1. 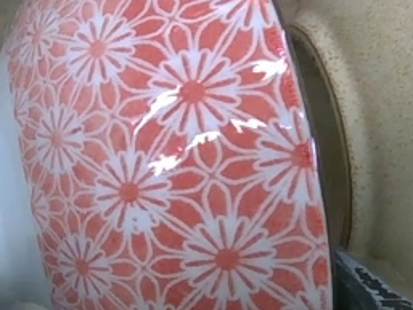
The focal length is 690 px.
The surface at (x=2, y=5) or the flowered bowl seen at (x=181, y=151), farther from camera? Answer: The more distant is the surface at (x=2, y=5).
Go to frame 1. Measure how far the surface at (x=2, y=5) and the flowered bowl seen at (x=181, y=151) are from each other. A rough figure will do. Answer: Best guess: 19 centimeters.
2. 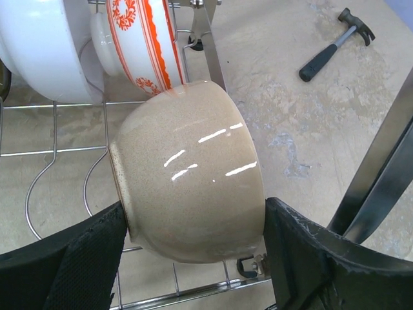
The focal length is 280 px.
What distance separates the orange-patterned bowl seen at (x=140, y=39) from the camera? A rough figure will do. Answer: Roughly 18 centimeters from the viewpoint.
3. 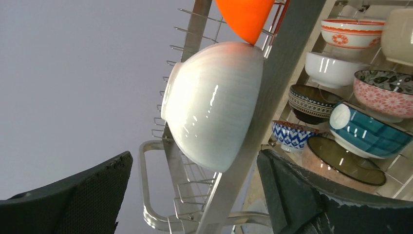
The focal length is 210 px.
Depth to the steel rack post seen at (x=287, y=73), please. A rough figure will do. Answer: Close to 17 centimeters.
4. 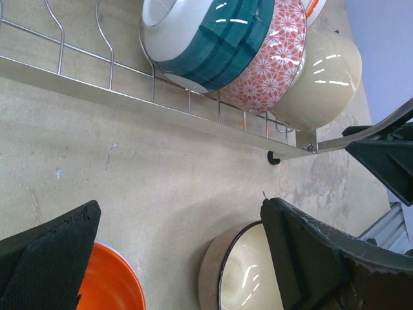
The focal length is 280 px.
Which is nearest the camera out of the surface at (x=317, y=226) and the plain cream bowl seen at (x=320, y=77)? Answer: The surface at (x=317, y=226), it seems.
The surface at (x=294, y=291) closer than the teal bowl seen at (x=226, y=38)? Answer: yes
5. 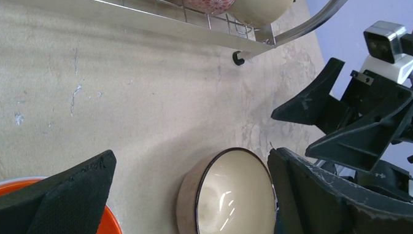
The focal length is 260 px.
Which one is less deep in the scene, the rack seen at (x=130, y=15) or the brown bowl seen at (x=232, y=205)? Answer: Closer: the rack
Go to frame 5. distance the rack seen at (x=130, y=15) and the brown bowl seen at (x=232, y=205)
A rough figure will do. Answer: I get 25 centimeters.
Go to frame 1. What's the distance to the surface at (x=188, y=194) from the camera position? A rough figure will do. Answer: Maybe 10 centimeters.
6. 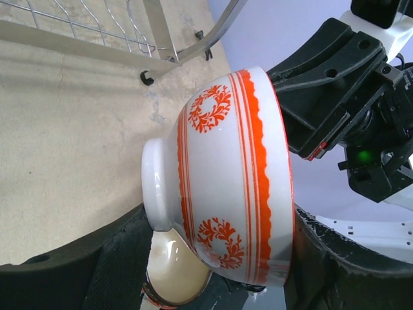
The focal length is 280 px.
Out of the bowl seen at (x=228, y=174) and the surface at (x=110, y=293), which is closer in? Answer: That's the surface at (x=110, y=293).
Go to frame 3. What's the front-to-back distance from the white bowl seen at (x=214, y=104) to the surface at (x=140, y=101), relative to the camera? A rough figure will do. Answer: The surface at (x=140, y=101) is farther by 45 centimeters.
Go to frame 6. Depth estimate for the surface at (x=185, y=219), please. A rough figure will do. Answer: Its depth is about 11 centimeters.
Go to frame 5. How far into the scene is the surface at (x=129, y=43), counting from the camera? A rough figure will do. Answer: Roughly 29 centimeters.
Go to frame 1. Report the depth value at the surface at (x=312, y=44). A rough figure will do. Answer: Estimated at 15 centimeters.
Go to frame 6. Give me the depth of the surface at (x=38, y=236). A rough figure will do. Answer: Around 28 centimeters.
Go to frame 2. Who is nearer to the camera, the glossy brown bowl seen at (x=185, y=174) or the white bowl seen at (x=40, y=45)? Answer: The glossy brown bowl, by the look of it.
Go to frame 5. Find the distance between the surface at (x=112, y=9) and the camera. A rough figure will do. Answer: It's 21 centimeters away.
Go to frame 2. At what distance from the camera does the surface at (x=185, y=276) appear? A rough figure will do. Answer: The surface at (x=185, y=276) sits about 24 centimeters away.
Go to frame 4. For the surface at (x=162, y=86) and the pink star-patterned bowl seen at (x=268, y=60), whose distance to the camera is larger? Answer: The surface at (x=162, y=86).
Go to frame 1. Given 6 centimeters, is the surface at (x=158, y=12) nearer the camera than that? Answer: no
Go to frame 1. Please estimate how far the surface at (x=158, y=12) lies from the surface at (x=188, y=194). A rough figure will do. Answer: Around 3 centimeters, point to point.
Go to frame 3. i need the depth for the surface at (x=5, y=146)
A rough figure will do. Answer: About 54 centimeters.
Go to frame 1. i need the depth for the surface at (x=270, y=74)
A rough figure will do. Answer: About 10 centimeters from the camera.
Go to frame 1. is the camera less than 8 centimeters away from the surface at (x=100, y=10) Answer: no
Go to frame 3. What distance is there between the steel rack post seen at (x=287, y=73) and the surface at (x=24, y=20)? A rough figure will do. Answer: About 60 centimeters apart.
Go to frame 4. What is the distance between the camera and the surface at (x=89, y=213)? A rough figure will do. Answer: Depth: 13 centimeters.
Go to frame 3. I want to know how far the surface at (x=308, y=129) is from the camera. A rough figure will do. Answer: I'd say 44 centimeters.
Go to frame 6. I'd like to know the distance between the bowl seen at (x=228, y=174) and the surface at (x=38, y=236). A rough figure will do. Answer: Approximately 26 centimeters.
